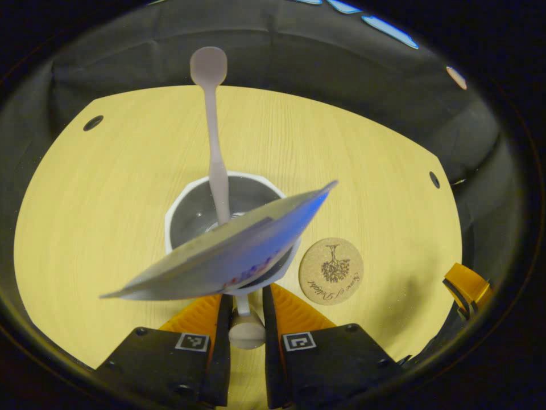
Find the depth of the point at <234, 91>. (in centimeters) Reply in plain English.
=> The distance between the lens and the point at <234, 91> is 30.0 centimeters.
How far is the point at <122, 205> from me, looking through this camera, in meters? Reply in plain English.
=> The depth of the point at <122, 205> is 0.169 meters.
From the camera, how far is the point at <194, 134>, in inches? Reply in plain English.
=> The z-distance from the camera to the point at <194, 134> is 9.2 inches.
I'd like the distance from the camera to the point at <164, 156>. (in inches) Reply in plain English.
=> Relative to the camera, the point at <164, 156> sits at a depth of 8.2 inches.
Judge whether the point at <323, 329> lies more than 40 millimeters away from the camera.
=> Yes.
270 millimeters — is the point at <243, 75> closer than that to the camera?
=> No.
